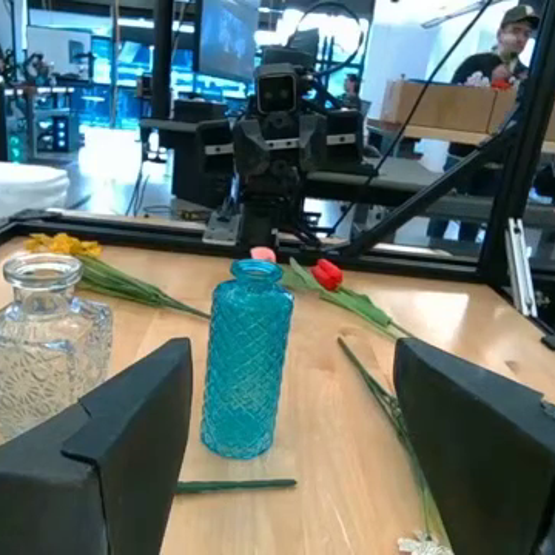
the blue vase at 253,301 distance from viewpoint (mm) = 309
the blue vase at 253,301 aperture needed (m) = 0.05
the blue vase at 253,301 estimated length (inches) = 5
